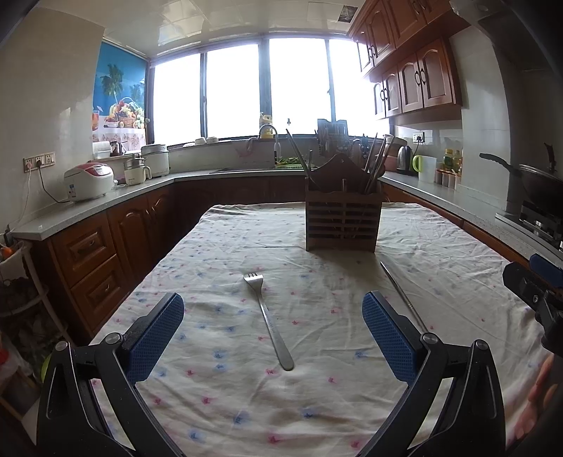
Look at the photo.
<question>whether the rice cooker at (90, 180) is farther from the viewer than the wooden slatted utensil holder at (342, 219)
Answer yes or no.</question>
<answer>Yes.</answer>
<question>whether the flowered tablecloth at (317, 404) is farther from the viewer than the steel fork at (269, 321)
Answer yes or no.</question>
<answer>No.</answer>
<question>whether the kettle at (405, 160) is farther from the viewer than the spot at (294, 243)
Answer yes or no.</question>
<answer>Yes.</answer>
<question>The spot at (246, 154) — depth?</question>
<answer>Approximately 190.3 centimetres.</answer>
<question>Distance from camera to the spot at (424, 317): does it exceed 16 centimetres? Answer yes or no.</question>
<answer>Yes.</answer>
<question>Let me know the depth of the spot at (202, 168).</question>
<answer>Approximately 200.5 centimetres.</answer>
